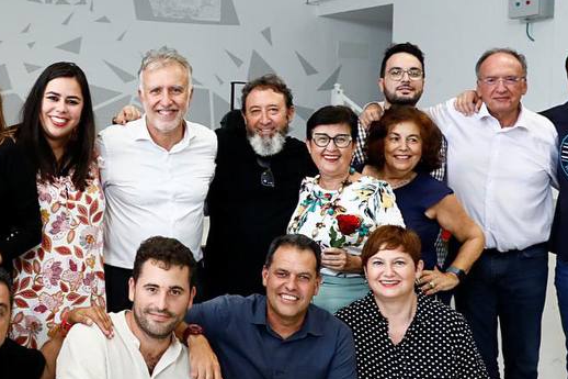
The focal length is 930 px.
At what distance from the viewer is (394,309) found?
299cm

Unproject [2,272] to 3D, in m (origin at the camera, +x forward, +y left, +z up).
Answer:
(2.23, 0.69, -0.21)

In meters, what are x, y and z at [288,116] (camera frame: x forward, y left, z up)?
(3.30, -0.01, 0.26)

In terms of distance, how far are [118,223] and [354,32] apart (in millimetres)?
5801

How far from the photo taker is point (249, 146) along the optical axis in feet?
10.7

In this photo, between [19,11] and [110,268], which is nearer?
[110,268]

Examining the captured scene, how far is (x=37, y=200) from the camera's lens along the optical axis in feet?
8.90

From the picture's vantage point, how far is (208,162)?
3.14 m

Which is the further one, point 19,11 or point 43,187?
point 19,11

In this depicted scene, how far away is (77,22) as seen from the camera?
7.04 metres

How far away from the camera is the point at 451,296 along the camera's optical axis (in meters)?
3.54

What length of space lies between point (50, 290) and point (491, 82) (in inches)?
74.0

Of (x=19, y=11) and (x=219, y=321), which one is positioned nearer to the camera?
(x=219, y=321)

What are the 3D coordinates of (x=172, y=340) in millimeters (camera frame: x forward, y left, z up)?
(2615, 315, -422)

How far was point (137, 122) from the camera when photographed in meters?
3.12

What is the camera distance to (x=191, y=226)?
3.09 meters

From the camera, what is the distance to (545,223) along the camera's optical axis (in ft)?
12.3

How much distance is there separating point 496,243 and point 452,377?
88 cm

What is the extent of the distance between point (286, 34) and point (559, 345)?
4.16 m

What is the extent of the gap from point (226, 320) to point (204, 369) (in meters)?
0.26

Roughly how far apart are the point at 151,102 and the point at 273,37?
5.26m
